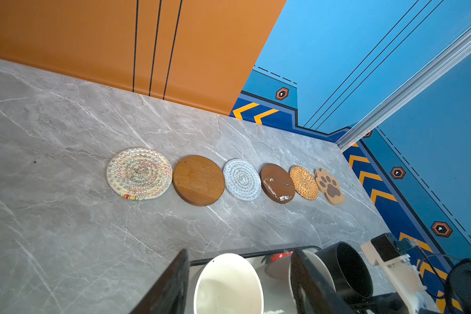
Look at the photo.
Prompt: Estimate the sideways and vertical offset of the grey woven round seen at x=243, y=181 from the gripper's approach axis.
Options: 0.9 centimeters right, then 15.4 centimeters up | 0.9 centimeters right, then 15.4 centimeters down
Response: 0.9 centimeters right, then 15.4 centimeters down

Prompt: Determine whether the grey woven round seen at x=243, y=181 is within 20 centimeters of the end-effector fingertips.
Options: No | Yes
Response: No

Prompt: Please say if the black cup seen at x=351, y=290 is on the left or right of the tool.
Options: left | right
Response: right

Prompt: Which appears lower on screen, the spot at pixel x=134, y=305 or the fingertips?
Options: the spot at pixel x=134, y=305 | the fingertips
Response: the spot at pixel x=134, y=305

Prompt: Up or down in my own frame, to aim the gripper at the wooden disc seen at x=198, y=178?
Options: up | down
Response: down

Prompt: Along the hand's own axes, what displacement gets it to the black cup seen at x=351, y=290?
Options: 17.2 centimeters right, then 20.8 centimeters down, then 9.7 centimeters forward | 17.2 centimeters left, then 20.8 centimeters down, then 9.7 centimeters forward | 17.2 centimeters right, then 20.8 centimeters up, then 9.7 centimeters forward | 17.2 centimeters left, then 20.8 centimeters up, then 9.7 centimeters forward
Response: 17.2 centimeters right, then 20.8 centimeters down, then 9.7 centimeters forward

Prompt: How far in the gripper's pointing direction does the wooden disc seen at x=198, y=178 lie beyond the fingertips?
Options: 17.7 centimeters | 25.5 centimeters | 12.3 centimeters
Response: 25.5 centimeters

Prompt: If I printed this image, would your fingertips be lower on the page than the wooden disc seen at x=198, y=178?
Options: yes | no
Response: yes

